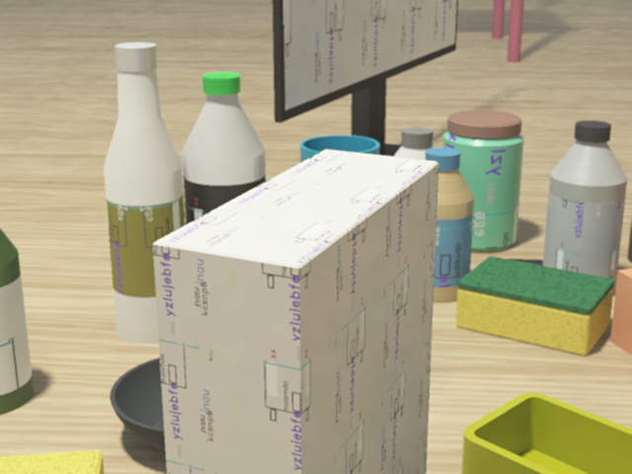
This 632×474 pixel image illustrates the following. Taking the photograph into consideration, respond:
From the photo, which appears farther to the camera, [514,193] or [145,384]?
[514,193]

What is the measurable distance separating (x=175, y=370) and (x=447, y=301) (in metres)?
0.508

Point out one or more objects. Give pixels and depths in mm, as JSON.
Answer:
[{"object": "monitor", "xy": [354, 54], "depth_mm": 1115}, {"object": "sponge", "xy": [535, 304], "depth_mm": 753}]

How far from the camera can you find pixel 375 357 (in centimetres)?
41.2

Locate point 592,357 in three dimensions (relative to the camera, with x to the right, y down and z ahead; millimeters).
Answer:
(212, 93, 742)

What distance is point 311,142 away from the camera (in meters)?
0.968

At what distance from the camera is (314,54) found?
102.3 cm

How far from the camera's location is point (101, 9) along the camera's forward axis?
3.151 meters

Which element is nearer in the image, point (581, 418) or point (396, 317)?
point (396, 317)

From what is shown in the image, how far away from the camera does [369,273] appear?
391 millimetres

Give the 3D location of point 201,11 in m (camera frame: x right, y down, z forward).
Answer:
(-0.365, -0.722, 3.087)

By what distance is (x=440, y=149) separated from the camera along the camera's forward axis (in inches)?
32.86

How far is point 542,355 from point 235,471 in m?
0.433

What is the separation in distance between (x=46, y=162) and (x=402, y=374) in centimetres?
95.7

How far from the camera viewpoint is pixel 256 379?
0.349m

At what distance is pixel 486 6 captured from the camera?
3209mm

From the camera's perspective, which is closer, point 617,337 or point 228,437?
point 228,437

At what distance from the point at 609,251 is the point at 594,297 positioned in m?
0.100
